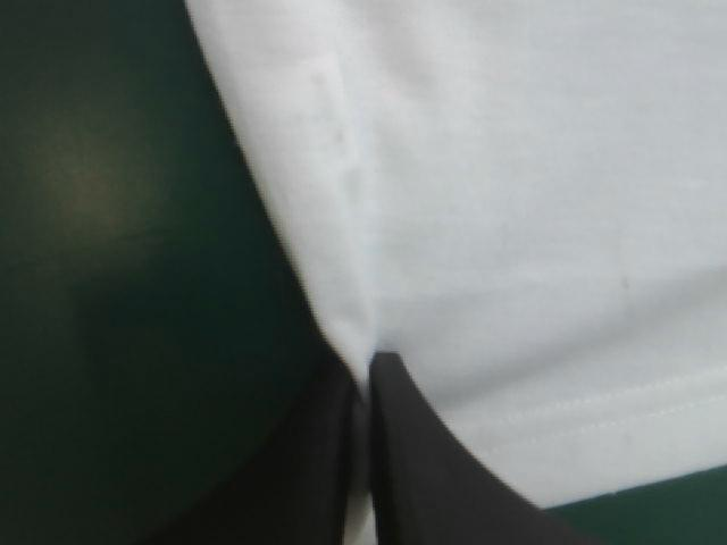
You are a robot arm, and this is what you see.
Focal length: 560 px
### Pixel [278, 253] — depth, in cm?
Close to 10.3 cm.

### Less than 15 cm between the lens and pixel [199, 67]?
Yes.

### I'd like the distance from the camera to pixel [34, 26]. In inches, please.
The depth is 3.6 in.

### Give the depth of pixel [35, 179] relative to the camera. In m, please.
Estimated at 0.099 m.

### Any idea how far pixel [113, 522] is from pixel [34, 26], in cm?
roughly 10.0 cm

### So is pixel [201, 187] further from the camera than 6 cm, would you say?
Yes.

